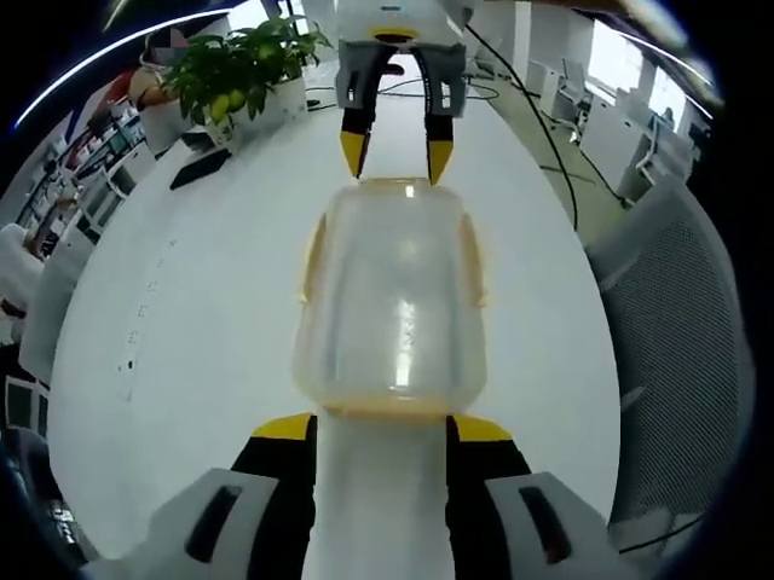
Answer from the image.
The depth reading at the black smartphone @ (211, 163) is 16.2 inches.
